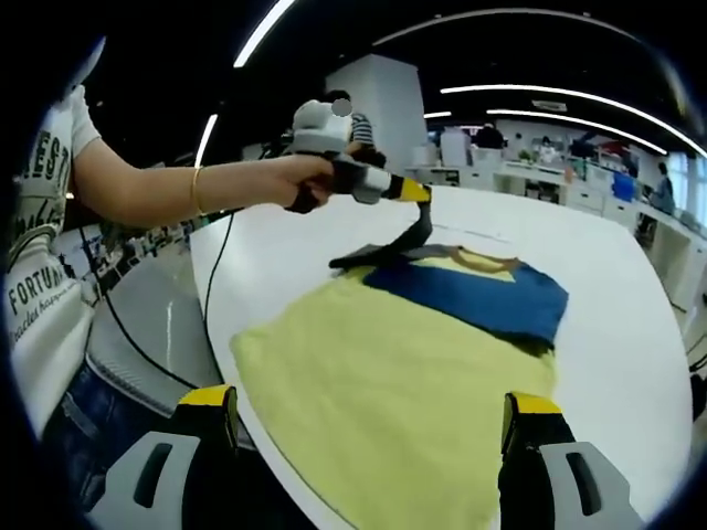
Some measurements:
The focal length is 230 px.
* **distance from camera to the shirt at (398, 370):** 0.226 meters.
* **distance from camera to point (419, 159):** 2.550 meters.
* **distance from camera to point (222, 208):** 0.221 meters.
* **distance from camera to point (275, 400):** 0.208 meters.
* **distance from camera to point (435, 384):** 0.203 meters.
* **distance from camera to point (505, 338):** 0.232 meters.
